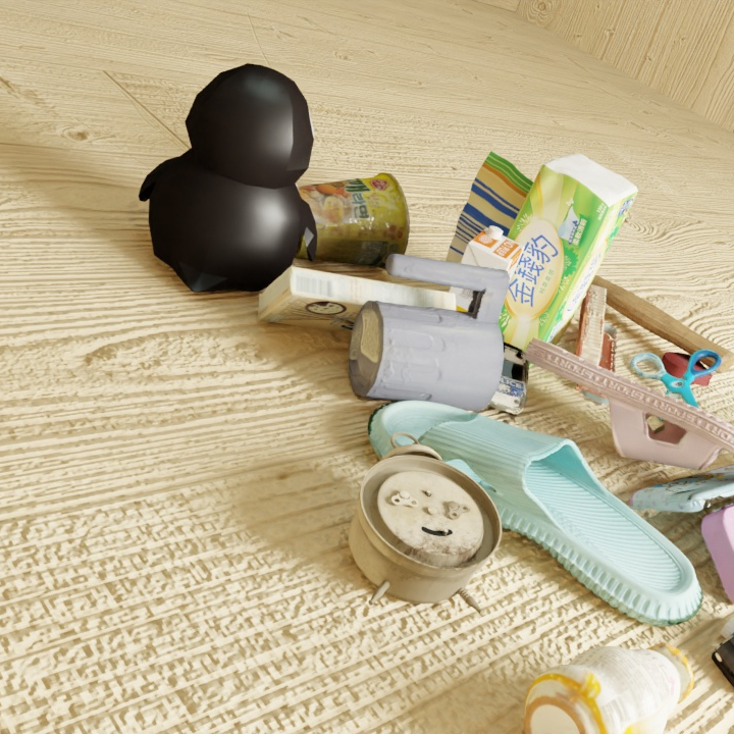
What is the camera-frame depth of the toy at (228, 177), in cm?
79.9
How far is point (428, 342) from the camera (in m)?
0.715
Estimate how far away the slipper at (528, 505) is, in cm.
68.1
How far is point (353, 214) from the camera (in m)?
0.885
